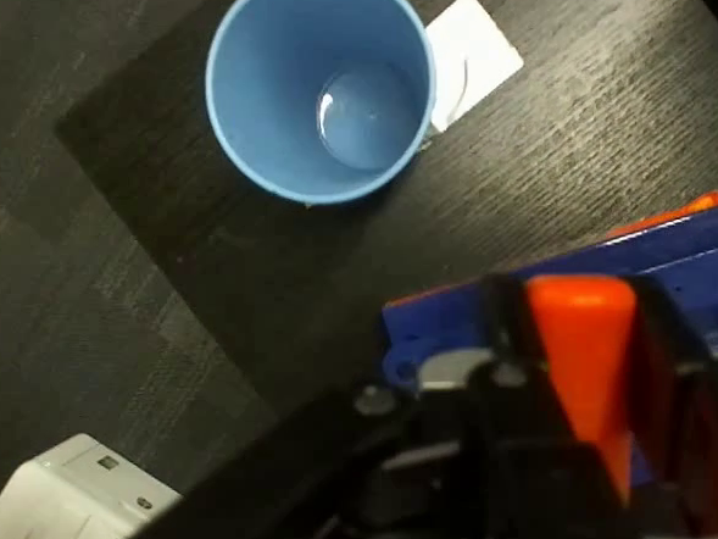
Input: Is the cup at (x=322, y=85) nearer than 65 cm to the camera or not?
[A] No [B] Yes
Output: B
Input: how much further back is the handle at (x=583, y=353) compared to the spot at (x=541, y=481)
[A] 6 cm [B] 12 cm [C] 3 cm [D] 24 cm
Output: A
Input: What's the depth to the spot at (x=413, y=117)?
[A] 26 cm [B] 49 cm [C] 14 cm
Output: B
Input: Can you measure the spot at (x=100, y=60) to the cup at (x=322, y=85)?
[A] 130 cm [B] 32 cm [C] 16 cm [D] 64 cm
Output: A
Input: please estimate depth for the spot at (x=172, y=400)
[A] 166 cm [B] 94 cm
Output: A
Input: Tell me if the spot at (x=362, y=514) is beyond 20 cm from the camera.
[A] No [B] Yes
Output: A
